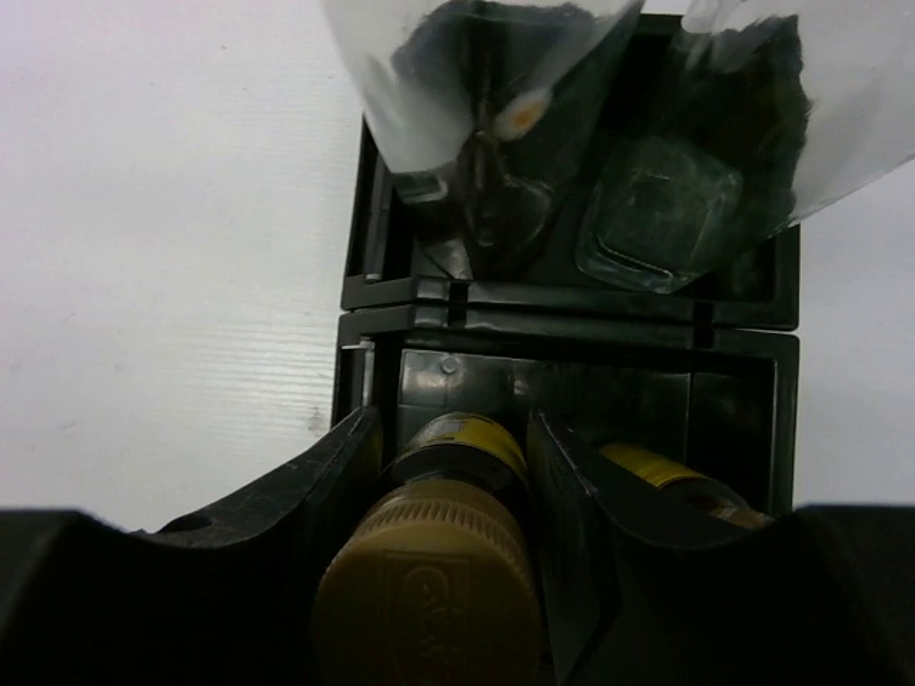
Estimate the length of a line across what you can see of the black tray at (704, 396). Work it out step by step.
True size: about 17.8 cm
Opposite edges: (335, 386), (794, 425)
Apparent size = sqrt((794 - 335)^2 + (425 - 386)^2) = 461 px
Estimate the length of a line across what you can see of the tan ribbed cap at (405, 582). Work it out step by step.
True size: about 2.7 cm
Opposite edges: (320, 582), (532, 582)
Apparent size = 532 - 320 = 212 px
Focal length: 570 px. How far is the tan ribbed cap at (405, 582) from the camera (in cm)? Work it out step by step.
Depth = focal length * true size / apparent size = 570 * 2.7 / 212 = 7.3 cm
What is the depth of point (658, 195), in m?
0.21
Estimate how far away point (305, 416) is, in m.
0.28
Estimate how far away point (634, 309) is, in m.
0.20
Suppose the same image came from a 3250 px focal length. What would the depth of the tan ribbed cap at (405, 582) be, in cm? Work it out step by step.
Depth = focal length * true size / apparent size = 3250 * 2.7 / 212 = 41.4 cm
